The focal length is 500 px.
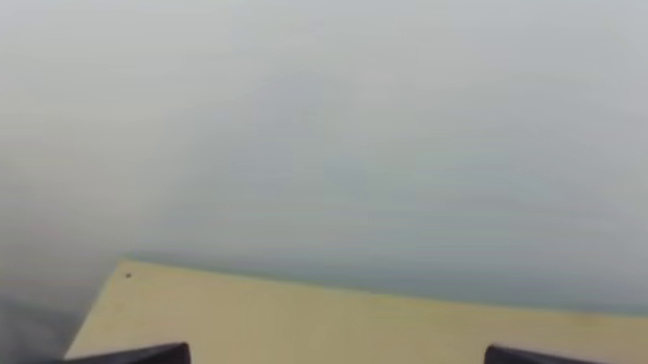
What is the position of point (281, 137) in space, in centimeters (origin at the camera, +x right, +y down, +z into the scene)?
(-4.4, -4.8, 52.4)

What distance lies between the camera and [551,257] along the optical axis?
562 mm

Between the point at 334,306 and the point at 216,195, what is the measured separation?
18.8 cm

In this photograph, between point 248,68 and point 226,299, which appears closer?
point 248,68

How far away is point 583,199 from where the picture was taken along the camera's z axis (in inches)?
20.29

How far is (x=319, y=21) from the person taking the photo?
0.453 metres

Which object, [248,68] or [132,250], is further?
[132,250]

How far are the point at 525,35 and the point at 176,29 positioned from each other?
336 mm

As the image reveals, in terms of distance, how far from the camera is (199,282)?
0.595 m

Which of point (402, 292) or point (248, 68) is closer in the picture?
point (248, 68)

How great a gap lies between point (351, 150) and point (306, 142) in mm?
48

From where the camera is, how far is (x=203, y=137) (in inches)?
21.04

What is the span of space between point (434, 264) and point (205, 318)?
27.9 centimetres

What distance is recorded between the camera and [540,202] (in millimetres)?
526

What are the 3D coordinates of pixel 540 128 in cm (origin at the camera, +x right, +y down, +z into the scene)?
(22.2, -5.9, 48.1)

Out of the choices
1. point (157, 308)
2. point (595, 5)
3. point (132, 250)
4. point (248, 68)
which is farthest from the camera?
point (132, 250)

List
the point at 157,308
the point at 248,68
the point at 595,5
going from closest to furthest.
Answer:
the point at 595,5 < the point at 248,68 < the point at 157,308

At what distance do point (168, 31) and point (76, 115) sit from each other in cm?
16.3

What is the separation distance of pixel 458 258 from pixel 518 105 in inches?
8.06

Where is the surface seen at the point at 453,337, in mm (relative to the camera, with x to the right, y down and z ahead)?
(145, 173, 530)

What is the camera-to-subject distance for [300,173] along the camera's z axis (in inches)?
21.49

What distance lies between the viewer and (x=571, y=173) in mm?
502

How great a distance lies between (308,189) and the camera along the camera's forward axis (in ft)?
1.825
